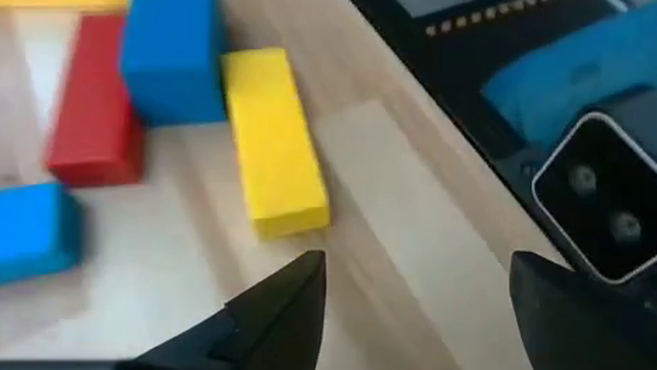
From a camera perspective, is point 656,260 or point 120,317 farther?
point 120,317

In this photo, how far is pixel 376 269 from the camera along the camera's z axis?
0.148 metres

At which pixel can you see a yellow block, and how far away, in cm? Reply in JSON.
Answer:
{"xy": [273, 141], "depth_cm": 15.8}

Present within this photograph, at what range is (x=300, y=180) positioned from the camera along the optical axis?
0.489 ft

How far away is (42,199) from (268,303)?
101 mm

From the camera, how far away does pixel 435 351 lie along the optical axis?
0.438ft

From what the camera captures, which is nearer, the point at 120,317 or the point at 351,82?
the point at 120,317

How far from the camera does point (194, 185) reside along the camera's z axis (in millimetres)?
165

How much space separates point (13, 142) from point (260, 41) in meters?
0.101

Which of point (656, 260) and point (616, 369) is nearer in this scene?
point (616, 369)

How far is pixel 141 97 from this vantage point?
16.8cm

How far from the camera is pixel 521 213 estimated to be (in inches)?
6.28

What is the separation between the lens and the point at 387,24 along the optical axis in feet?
0.708

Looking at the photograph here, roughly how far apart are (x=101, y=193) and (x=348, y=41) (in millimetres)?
119

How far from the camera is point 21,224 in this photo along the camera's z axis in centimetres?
13.9

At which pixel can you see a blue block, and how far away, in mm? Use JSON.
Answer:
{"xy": [176, 41], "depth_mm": 165}

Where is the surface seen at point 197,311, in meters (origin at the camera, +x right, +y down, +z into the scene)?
(-0.039, 0.038, 0.140)

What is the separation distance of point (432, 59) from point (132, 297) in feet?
0.498

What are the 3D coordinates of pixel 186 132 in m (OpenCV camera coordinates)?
(-0.053, -0.019, 0.178)
